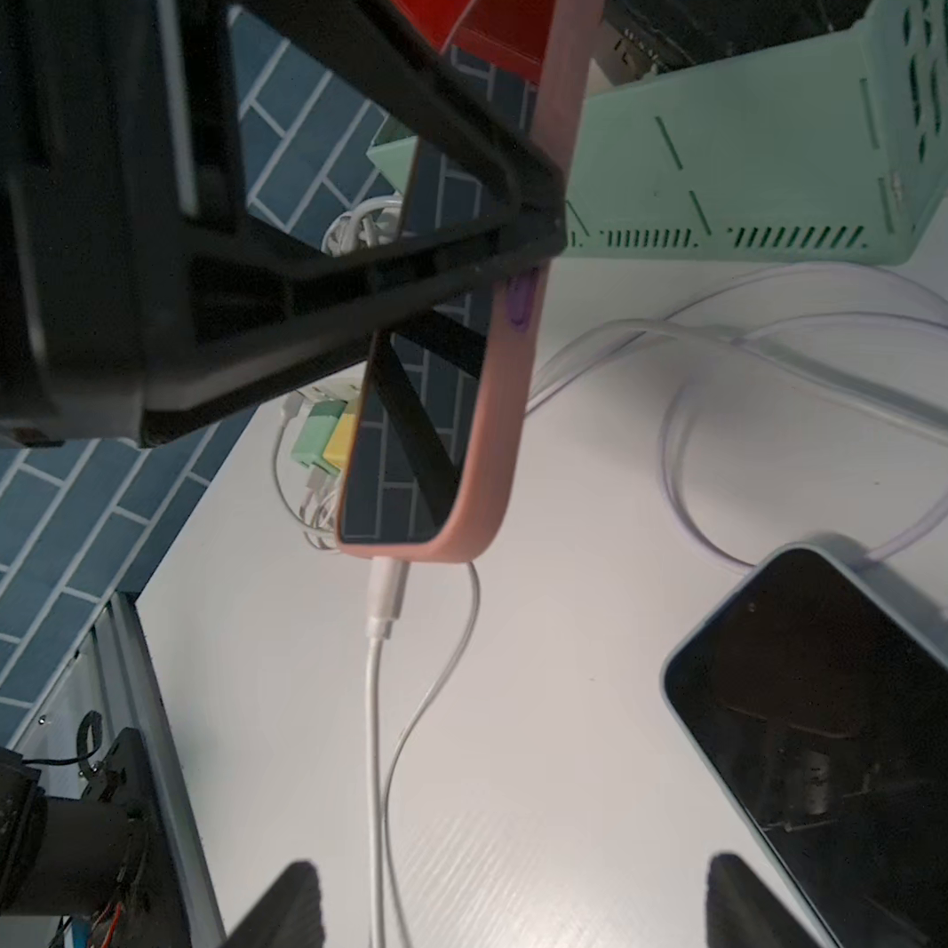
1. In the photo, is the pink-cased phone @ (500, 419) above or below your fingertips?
above
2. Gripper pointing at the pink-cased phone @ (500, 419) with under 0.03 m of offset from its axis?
no
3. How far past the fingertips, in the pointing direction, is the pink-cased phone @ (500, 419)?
around 58 mm
